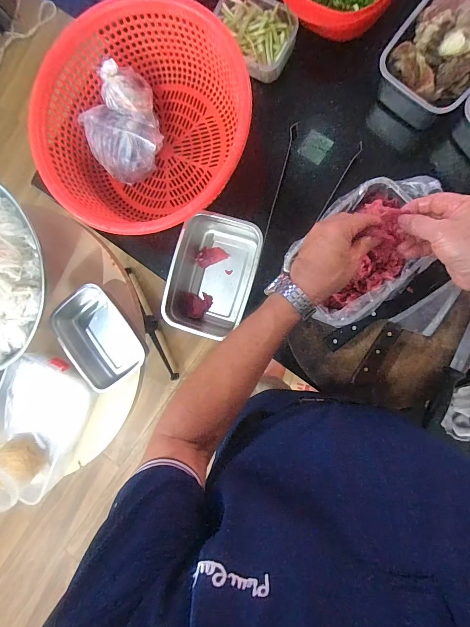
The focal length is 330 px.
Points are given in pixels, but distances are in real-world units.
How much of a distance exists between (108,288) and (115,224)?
15.8cm

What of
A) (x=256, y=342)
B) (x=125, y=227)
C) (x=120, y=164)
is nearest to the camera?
(x=256, y=342)

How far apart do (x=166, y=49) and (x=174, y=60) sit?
0.021 m

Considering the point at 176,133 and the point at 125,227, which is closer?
the point at 125,227

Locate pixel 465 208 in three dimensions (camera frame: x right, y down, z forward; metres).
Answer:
(0.255, -0.116, 0.358)

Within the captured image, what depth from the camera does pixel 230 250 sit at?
0.655m

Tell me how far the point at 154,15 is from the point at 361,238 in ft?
1.702

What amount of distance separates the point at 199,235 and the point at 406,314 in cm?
40.9

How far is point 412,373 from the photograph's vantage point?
22.51 inches

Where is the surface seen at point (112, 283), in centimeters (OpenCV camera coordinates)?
(-24.3, -5.9, 66.1)

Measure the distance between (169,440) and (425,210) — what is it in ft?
1.317

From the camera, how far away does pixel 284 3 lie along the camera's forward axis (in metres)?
0.552

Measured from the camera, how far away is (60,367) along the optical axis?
612 millimetres

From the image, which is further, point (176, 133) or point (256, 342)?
point (176, 133)

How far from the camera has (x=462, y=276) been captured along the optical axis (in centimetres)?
36.6

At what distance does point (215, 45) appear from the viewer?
1.736ft

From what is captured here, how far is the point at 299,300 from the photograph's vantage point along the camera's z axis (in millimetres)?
369

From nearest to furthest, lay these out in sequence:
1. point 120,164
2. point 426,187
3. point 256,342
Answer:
point 256,342 → point 426,187 → point 120,164

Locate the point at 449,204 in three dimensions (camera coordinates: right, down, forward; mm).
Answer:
(253, -128, 383)

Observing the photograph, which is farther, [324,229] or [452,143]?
[452,143]

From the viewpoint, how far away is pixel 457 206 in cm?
36.7

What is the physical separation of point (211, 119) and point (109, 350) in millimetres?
498

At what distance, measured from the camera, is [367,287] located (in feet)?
1.718
